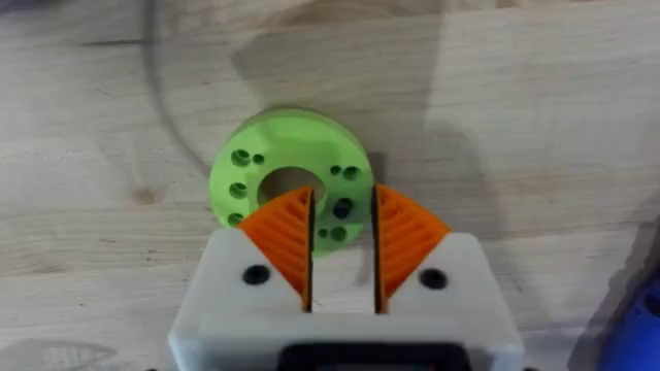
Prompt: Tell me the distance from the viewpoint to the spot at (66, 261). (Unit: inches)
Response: 9.6 in

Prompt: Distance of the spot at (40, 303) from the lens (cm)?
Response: 25.9 cm

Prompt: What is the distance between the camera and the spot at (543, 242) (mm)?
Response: 245 mm

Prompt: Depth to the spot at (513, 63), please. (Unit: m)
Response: 0.192 m

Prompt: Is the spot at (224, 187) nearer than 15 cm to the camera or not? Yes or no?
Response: no

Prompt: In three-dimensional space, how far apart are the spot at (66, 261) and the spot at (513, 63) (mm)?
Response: 291 mm

